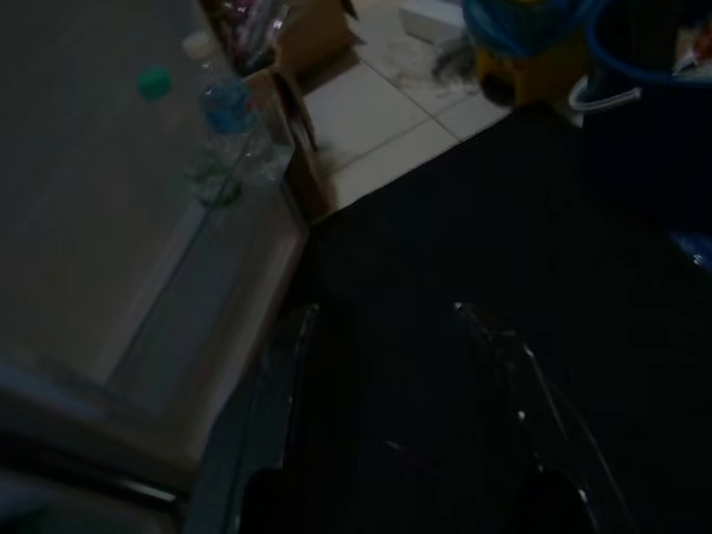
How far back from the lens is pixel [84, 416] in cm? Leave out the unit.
48.8
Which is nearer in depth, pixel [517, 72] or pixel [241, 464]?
pixel [241, 464]
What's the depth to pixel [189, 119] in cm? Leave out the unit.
53.4
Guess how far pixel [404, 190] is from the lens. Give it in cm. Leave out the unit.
102.6
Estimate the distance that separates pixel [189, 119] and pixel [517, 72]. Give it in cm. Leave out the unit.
74.5
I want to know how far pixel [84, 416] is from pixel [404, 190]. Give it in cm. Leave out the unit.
72.4
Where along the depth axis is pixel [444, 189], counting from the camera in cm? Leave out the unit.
100.2
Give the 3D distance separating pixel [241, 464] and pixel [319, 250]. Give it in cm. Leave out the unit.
92.4
